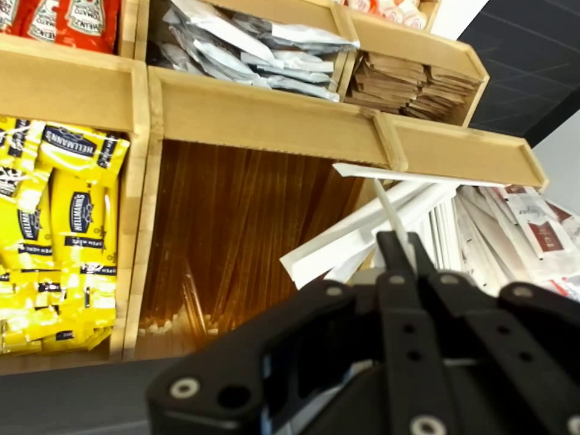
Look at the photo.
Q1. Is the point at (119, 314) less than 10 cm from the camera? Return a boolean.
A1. False

